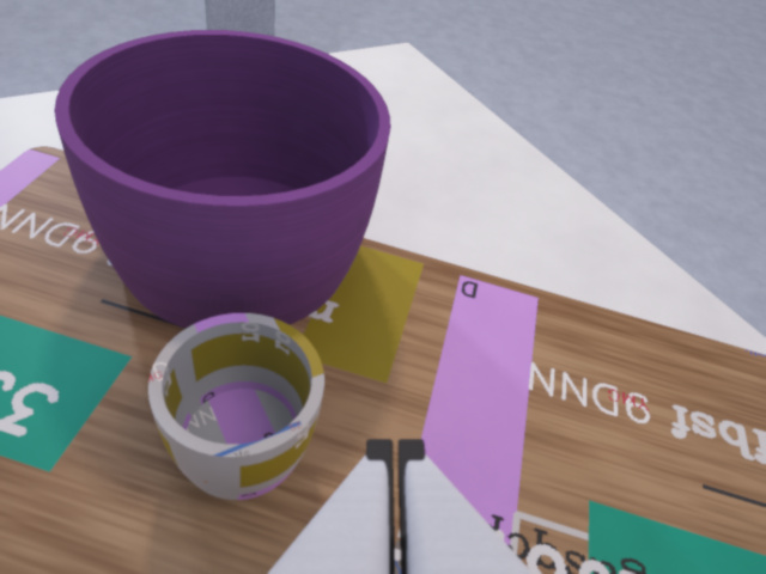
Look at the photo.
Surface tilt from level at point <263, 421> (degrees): 0 degrees
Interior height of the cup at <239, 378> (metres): 0.04 m
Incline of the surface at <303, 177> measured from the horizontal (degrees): 76 degrees
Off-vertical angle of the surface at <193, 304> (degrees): 9 degrees
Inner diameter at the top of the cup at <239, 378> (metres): 0.05 m
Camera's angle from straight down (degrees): 44 degrees
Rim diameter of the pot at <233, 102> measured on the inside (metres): 0.11 m
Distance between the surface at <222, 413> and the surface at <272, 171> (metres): 0.14 m
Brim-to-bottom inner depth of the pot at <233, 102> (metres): 0.07 m
